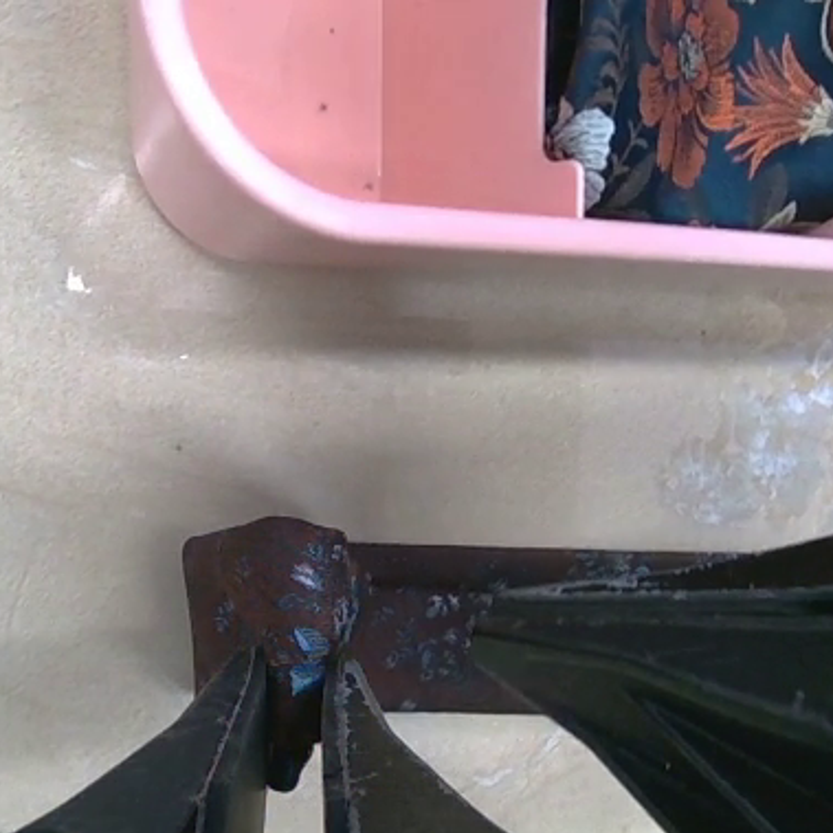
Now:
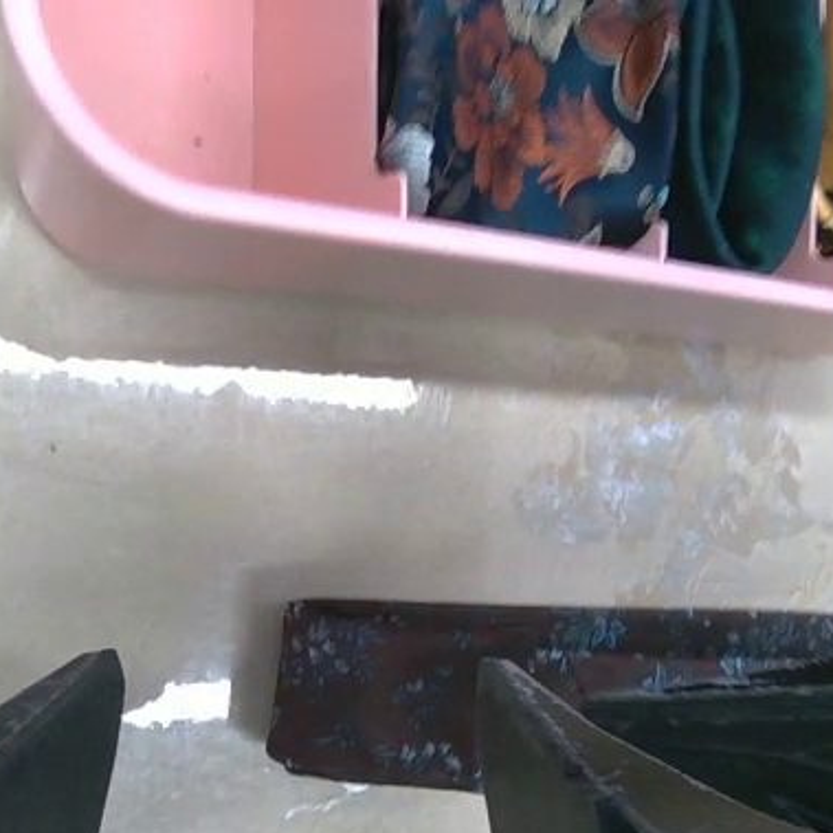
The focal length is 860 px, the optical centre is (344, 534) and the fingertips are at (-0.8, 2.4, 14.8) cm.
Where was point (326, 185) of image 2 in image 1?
[492, 189]
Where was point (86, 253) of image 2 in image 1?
[213, 248]
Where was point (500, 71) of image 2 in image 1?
[689, 24]
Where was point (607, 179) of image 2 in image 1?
[809, 143]
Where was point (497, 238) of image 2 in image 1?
[686, 234]
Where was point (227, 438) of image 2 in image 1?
[355, 429]
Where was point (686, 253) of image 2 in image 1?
out of view
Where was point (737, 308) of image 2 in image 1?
out of view
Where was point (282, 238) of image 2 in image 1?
[444, 252]
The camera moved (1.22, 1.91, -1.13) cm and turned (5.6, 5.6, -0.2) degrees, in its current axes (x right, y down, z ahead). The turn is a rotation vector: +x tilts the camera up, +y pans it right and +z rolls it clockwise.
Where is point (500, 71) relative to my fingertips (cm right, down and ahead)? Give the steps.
In image 1: (689, 24)
Lens distortion: small
Corrected for the turn = (689, 24) rotated by (-5.6, -5.6, 0.2) degrees = (582, 147)
Disparity in x = 582 - 500 = 82 px
Pixels from centre = 582 - 344 = 238 px
Depth = (focal length * move right - pixels from centre * move ahead) / disparity = (860 * 1.22 - 238 * (-1.13)) / 82 = (1049.2 - (-268.94)) / 82 = 1318.14 / 82 = 16.1 cm
Right of the camera: about 3.0 cm
Down from the camera: about -8.8 cm
From the fingertips = (right, down, depth) - fingertips = (3.0, -8.8, 16.1) - (-0.8, 2.4, 14.8) = (3.8, -11.2, 1.3) cm
Between the fingers? no
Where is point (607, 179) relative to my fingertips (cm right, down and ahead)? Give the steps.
In image 1: (809, 143)
Lens distortion: small
Corrected for the turn = (809, 143) rotated by (-5.6, -5.6, 0.2) degrees = (692, 257)
Disparity in x = 692 - 607 = 85 px
Pixels from centre = 692 - 344 = 348 px
Depth = (focal length * move right - pixels from centre * move ahead) / disparity = (860 * 1.22 - 348 * (-1.13)) / 85 = (1049.2 - (-393.24)) / 85 = 1442.44 / 85 = 17.0 cm
Right of the camera = (x - centre x) * depth / focal length = (607 - 344) * 17.0 / 860 = 5.2 cm
Down from the camera = (y - centre y) * depth / focal length = (179 - 534) * 17.0 / 860 = -7.0 cm
From the fingertips = (right, down, depth) - fingertips = (5.2, -7.0, 17.0) - (-0.8, 2.4, 14.8) = (6.0, -9.4, 2.2) cm
Between the fingers? no
